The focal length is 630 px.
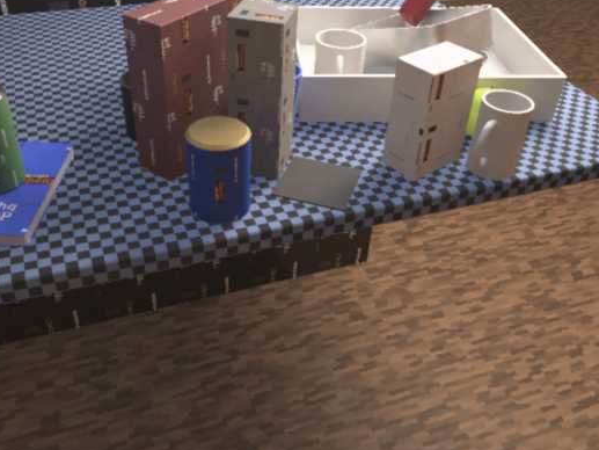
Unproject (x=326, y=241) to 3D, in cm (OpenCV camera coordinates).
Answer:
(8.4, 5.2, 197.7)

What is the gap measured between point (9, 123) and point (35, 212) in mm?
107

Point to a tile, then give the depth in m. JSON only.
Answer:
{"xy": [318, 183], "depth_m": 0.817}

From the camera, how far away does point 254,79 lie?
29.22 inches

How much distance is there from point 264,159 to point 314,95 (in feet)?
0.57

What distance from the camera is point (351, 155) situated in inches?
34.69

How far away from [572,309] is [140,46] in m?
1.70

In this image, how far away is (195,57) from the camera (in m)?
0.75

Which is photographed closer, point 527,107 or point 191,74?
point 191,74

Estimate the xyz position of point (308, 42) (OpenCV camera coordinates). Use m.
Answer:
(0.018, -0.347, 1.180)

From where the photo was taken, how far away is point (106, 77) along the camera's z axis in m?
1.04

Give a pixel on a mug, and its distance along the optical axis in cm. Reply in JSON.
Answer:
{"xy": [498, 133], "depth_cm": 80.9}

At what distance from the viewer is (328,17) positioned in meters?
1.15

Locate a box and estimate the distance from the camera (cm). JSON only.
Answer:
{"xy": [263, 79], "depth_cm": 73.9}

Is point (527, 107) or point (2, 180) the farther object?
point (527, 107)

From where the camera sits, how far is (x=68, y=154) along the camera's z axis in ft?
2.71

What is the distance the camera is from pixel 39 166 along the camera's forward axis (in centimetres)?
79.2

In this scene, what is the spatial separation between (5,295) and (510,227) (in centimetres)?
195.9

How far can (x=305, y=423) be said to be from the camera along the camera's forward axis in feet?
5.26
